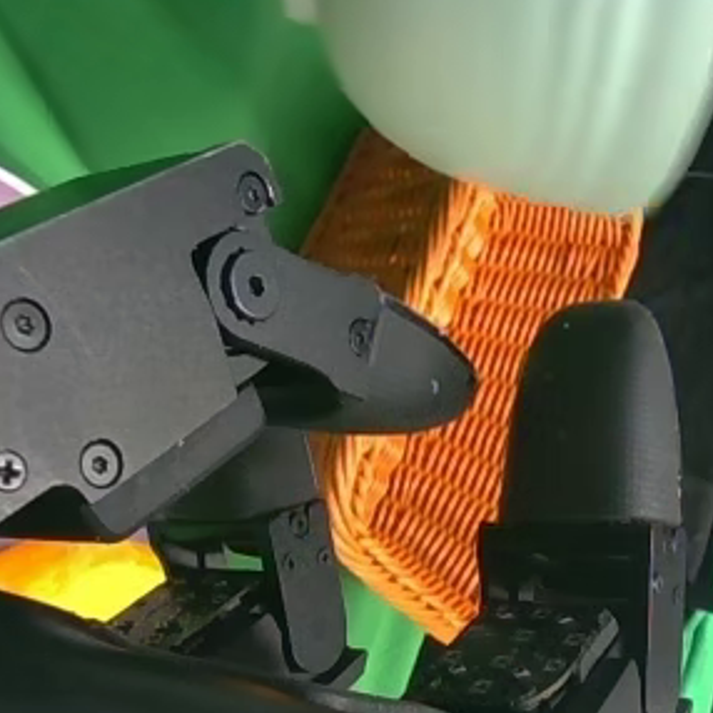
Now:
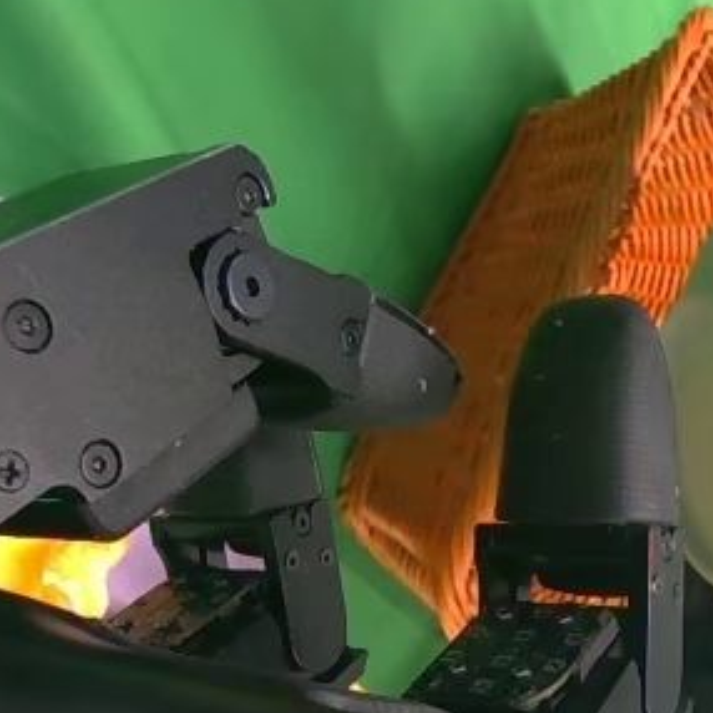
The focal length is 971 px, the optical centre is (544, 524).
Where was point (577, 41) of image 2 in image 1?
hidden
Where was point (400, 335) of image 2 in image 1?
on the gripper
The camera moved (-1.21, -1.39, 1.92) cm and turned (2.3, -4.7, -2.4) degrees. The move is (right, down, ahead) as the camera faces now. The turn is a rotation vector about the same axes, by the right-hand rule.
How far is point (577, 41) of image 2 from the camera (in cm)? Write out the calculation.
Match in image 1: hidden, so can't triangulate
Estimated depth ≈ 47.4 cm
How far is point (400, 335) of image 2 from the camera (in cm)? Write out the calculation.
Match in image 1: it moves with the camera, so can't triangulate
Estimated depth ≈ 14.7 cm
